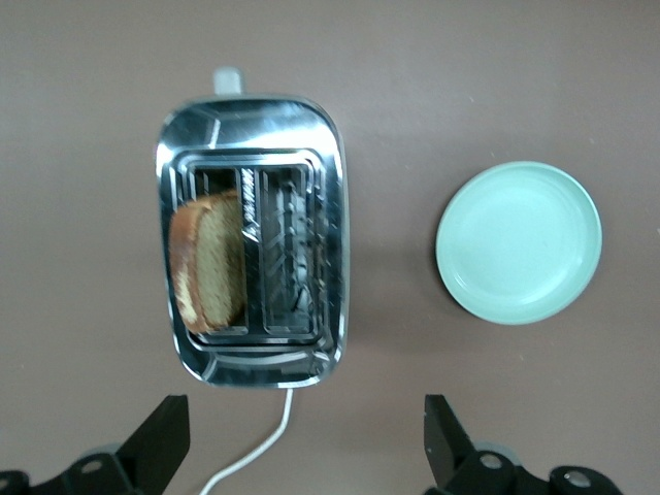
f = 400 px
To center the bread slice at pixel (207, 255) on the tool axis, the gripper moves 9 centimetres left and 5 centimetres up.
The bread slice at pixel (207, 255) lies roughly 17 centimetres from the fingertips.
